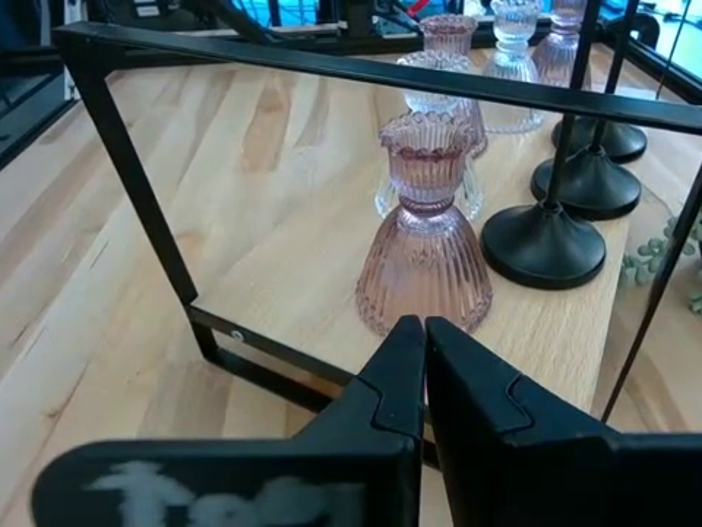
Give an estimate of the distance between point <455, 245> and point <179, 353>.
A) 5 cm
B) 8 cm
C) 18 cm
D) 12 cm
Answer: C) 18 cm
I need to know: is point <388, 287> over 10 cm from the camera?
A) No
B) Yes
Answer: B) Yes
Depth-wise, point <179, 353> or point <391, 278>: which comes first?
A) point <391, 278>
B) point <179, 353>
Answer: A) point <391, 278>
point <600, 136> further from lens than point <164, 240>
A) No
B) Yes
Answer: B) Yes
